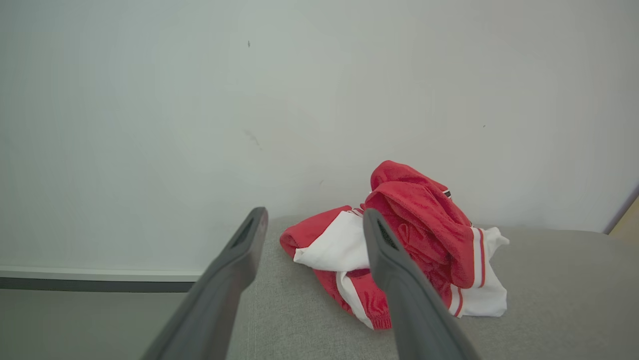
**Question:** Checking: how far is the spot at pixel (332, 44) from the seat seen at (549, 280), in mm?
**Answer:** ~523 mm

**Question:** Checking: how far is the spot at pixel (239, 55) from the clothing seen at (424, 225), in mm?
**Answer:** ~407 mm

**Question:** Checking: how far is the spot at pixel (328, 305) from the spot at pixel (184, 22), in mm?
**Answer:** ~475 mm

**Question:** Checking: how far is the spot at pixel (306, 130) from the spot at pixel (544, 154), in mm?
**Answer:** ~675 mm

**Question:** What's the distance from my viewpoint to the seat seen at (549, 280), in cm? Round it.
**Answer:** That's 35 cm.

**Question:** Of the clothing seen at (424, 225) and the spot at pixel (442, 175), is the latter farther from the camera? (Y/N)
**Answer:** Y

